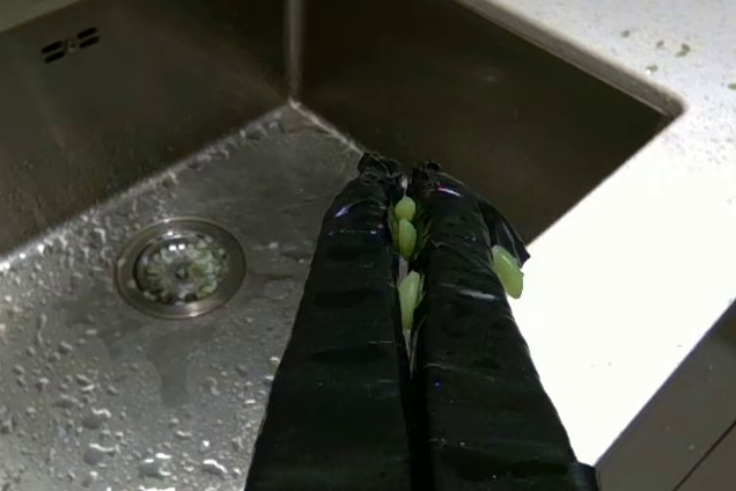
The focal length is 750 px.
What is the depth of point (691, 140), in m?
0.484
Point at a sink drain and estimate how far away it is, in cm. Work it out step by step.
Position in the image: (179, 268)
Edge pixels: (117, 268), (244, 268)
Apparent span = 244 - 117 = 127 px
True span: about 11.2 cm
Depth = focal length * true span / apparent span = 750 * 11.2 / 127 = 66.1 cm
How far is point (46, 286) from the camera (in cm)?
64.1
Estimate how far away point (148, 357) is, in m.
0.605
